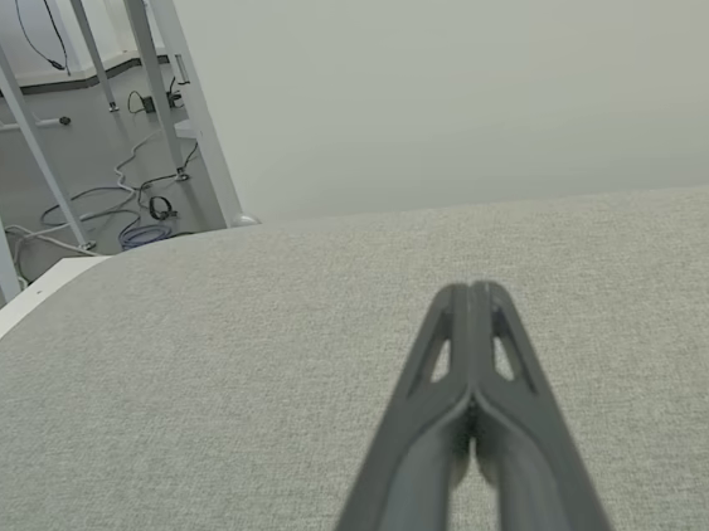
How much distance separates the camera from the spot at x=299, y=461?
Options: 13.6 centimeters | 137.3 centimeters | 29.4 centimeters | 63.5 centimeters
29.4 centimeters
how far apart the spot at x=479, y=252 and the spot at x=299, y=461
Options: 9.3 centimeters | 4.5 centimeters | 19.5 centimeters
19.5 centimeters
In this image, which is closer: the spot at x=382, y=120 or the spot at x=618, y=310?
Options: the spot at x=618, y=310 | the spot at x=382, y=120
the spot at x=618, y=310
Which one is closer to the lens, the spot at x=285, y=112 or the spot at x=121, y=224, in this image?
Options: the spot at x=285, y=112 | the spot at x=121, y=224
the spot at x=285, y=112
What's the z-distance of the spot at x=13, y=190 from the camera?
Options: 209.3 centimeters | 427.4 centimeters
209.3 centimeters
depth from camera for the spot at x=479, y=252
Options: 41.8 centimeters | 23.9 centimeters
41.8 centimeters
